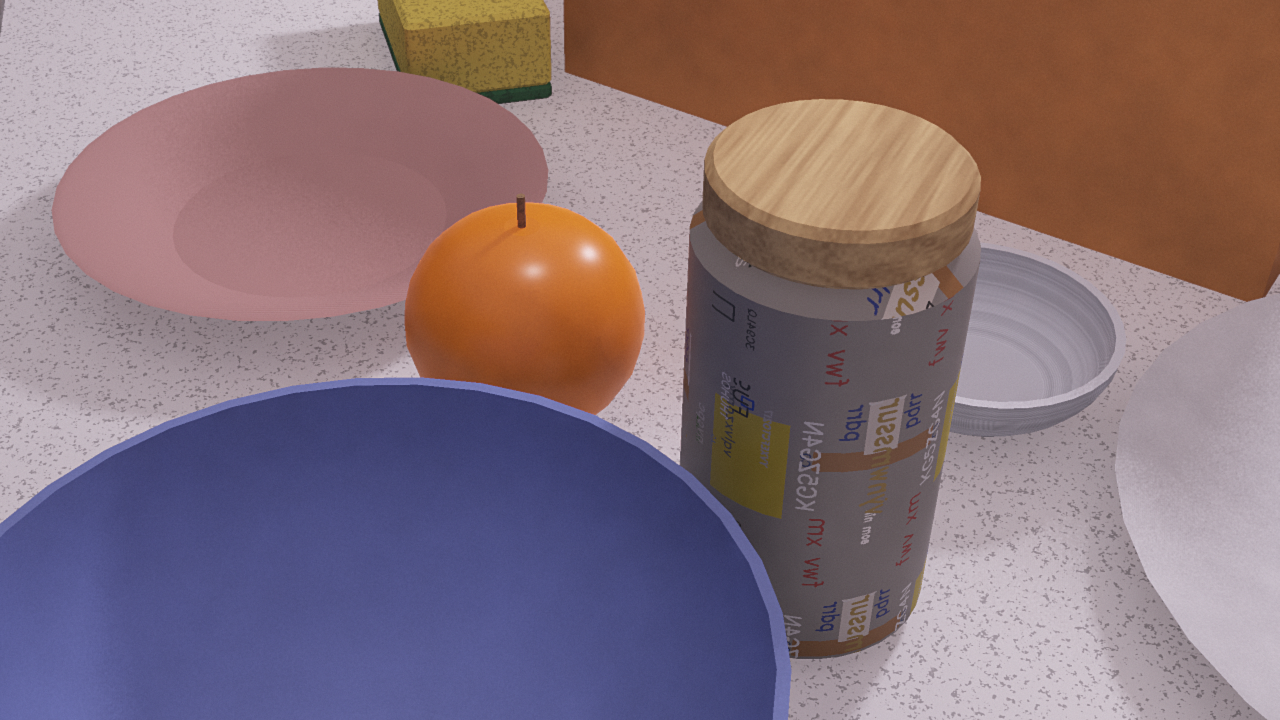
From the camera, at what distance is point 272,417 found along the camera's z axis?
382 millimetres

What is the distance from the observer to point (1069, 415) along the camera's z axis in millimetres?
455

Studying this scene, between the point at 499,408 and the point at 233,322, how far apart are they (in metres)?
0.169

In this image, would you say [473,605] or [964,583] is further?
[964,583]

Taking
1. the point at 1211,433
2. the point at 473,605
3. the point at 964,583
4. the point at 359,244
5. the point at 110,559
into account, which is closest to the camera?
the point at 110,559

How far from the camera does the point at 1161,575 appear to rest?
1.333 feet

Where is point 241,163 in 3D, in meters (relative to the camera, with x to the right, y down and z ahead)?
(-0.153, -0.076, 0.590)

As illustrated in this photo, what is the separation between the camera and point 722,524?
1.140 feet

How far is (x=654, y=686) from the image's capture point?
1.192 feet

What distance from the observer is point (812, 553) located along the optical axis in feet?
1.220

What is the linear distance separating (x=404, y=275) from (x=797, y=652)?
20.9 centimetres

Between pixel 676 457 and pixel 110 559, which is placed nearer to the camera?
pixel 110 559

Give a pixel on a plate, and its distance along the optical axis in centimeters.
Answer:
(289, 191), 57.6 centimeters

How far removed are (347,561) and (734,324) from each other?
0.410 feet

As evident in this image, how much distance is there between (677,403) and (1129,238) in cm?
18.4

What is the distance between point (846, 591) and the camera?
381 mm

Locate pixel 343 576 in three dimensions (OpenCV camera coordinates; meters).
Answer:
(-0.076, 0.056, 0.394)

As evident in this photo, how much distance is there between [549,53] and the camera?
0.633 metres
